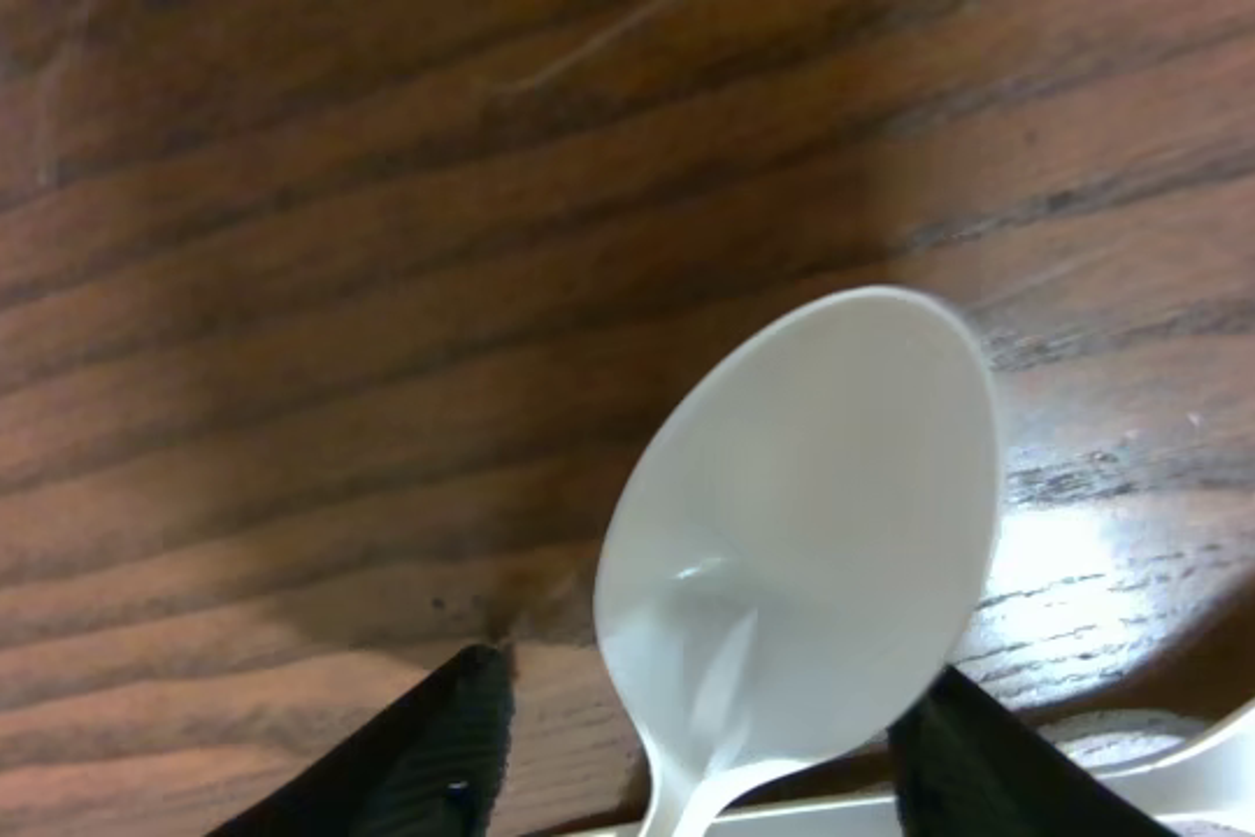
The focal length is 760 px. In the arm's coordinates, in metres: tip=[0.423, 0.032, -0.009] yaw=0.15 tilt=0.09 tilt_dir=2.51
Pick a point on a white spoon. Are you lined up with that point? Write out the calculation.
White spoon: pixel (800, 538)
Going straight down, the gripper lands at: (679, 686)
Error right in the picture ≈ 0.013 m
Error up in the picture ≈ 0.023 m
Picture right, in the arm's axes = (cos(yaw), sin(yaw)) = (cos(0.15), sin(0.15)) = (0.989, 0.149)
Picture up, in the arm's axes = (-sin(yaw), cos(yaw)) = (-0.149, 0.989)
Move = error right × picture right + error up × picture up = 0.013 × (0.989, 0.149) + 0.023 × (-0.149, 0.989) = (0.009, 0.025) m
Target = tip + move = (0.423, 0.032) + (0.009, 0.025) = (0.432, 0.057) m
Length of the move = √(0.009² + 0.025²) = 0.027 m
Lined up (within 0.02 m)? 0.027 ≥ 0.02, so no
